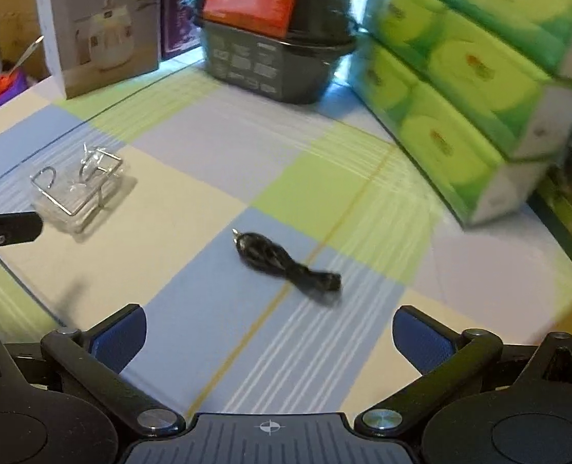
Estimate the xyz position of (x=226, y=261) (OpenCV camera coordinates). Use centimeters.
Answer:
(-4.4, 2.2, 28.4)

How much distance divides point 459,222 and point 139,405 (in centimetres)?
34.6

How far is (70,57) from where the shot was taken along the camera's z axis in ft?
1.17

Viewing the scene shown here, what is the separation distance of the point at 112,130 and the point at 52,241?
15.0 cm

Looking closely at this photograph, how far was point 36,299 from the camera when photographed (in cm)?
23.4

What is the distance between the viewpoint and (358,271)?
0.29 meters

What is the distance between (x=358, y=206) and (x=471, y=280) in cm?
12.0

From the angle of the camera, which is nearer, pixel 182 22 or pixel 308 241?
pixel 308 241

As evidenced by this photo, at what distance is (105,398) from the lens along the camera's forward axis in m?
0.06

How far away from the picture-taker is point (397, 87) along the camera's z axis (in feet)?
1.27

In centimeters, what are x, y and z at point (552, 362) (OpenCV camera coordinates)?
(6.3, 3.1, 7.1)

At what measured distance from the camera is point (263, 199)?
0.33m

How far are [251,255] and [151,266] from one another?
75 mm

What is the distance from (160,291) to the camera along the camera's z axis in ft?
0.85

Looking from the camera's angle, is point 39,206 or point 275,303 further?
point 39,206

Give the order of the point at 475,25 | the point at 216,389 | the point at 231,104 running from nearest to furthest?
the point at 216,389 < the point at 475,25 < the point at 231,104

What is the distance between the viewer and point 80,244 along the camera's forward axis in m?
0.27
